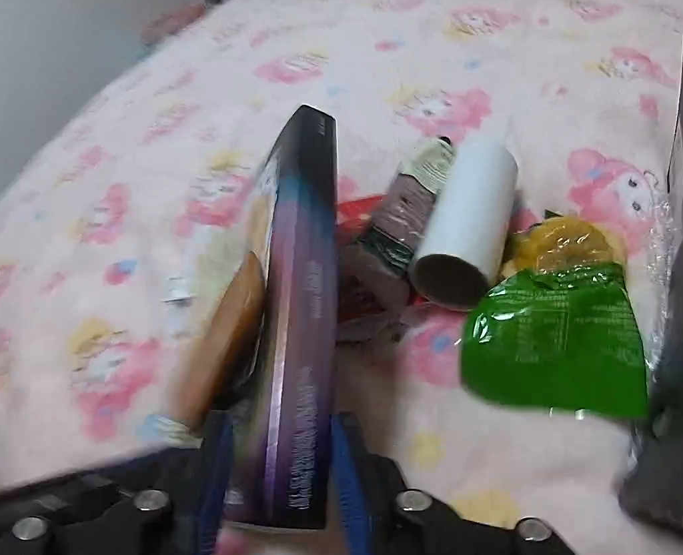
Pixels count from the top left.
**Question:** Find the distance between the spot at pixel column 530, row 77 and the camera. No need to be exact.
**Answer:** 30 centimeters

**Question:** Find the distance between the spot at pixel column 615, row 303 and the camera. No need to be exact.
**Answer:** 16 centimeters

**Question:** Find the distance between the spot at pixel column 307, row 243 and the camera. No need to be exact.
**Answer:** 14 centimeters

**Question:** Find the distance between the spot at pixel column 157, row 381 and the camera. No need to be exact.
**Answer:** 22 centimeters

